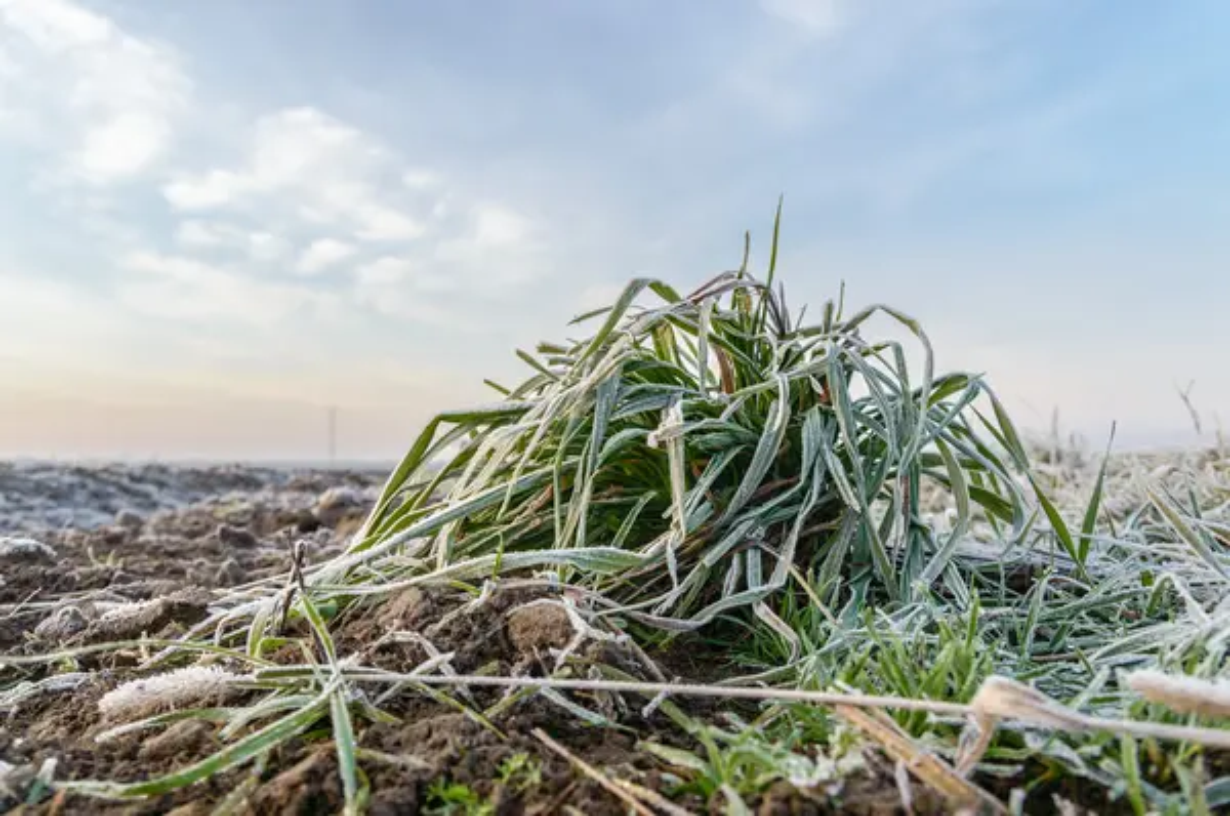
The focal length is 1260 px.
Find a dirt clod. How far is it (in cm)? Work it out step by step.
Position in the image: (177, 741)
Edge pixels: (138, 755), (212, 728)
Span in the image = √((212 − 138)² + (755 − 728)²) = 79 px
Actual span ≈ 3.3 cm
Distance = focal length × actual span ÷ span in the image = 1260 × 3.3 ÷ 79 = 52.6 cm
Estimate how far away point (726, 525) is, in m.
0.661
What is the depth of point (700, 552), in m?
0.656
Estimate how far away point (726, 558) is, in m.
0.662
